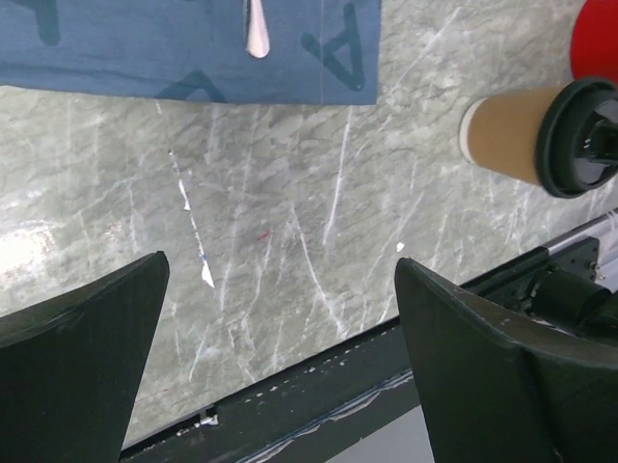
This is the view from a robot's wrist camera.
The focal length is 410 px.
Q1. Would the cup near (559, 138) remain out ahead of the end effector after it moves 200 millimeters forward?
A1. nope

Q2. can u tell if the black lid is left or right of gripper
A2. right

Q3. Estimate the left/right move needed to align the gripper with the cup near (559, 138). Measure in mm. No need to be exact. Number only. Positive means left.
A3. -186

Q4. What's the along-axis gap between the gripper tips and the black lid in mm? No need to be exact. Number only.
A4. 137

